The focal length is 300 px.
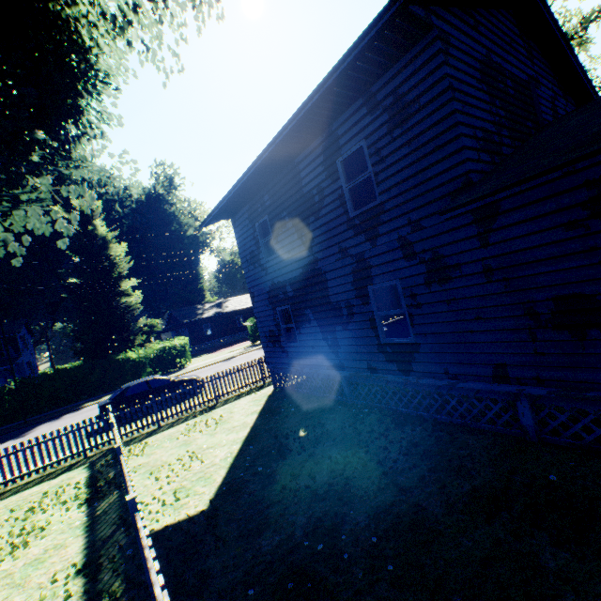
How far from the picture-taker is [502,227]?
538 cm

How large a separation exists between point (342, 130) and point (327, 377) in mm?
7665

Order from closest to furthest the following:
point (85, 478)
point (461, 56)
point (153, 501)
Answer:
point (461, 56)
point (153, 501)
point (85, 478)

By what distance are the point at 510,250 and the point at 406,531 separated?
489 centimetres

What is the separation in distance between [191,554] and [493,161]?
928cm

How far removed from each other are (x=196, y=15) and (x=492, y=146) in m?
9.51

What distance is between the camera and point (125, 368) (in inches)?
1013

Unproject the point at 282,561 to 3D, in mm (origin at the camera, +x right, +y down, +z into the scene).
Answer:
(-269, 3828, 4414)

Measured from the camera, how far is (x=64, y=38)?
850 centimetres

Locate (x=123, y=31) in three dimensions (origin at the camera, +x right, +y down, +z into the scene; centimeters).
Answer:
(-481, -732, 817)

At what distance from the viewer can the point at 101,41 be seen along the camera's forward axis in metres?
9.23

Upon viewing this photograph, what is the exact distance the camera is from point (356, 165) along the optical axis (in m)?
8.14

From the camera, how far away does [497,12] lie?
7.74 m

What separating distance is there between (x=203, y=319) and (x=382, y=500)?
130ft

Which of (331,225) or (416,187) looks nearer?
(416,187)

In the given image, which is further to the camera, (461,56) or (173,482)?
(173,482)

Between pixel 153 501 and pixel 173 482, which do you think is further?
pixel 173 482

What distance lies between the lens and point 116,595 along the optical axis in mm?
4477

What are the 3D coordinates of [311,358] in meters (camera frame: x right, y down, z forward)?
(0.39, 2.11, 10.97)

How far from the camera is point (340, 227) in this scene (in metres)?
8.52

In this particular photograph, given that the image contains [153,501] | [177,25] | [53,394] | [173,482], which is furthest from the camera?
[53,394]

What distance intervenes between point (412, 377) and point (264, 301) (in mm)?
7221

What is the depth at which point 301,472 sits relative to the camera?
6.53m
